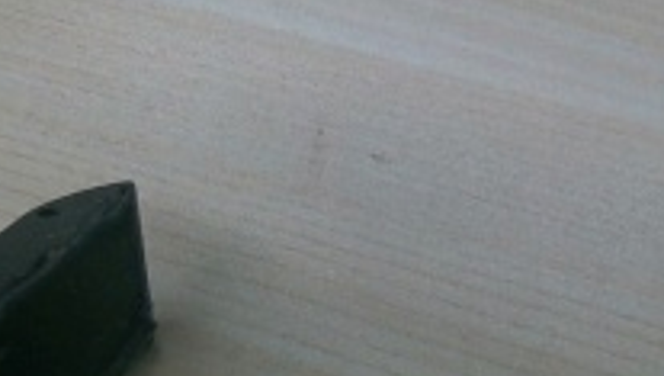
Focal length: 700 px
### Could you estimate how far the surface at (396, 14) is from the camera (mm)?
122 millimeters

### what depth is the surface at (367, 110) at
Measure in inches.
5 inches

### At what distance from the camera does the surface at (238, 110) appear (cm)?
12 centimeters

